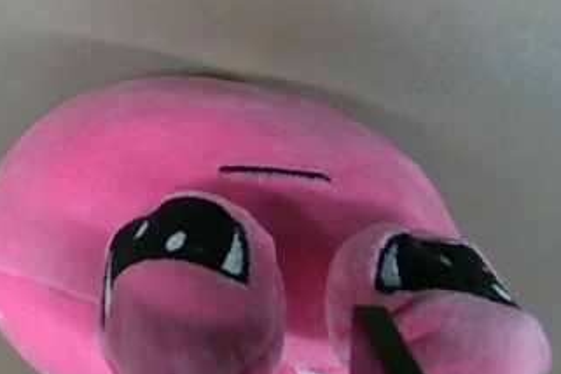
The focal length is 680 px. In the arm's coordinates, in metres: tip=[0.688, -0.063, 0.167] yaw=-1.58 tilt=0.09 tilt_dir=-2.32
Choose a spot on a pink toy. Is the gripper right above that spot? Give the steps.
Pink toy: at (242, 264)
Where the gripper would land: (151, 343)
Gap right in the picture ≈ 0.021 m
Gap up in the picture ≈ 0.020 m
Picture right, in the arm's axes = (cos(yaw), sin(yaw)) = (cos(-1.58), sin(-1.58)) = (-0.009, -1.000)
Picture up, in the arm's axes = (-sin(yaw), cos(yaw)) = (1.000, -0.009)
Move = gap right × picture right + gap up × picture up = 0.021 × (-0.009, -1.000) + 0.020 × (1.000, -0.009) = (0.020, -0.021) m
Target = tip + move = (0.688, -0.063) + (0.020, -0.021) = (0.708, -0.084) m
Distance to move = √(0.020² + (-0.021)²) = 0.029 m
Lined up (within 0.02 m)? 0.029 ≥ 0.02, so no
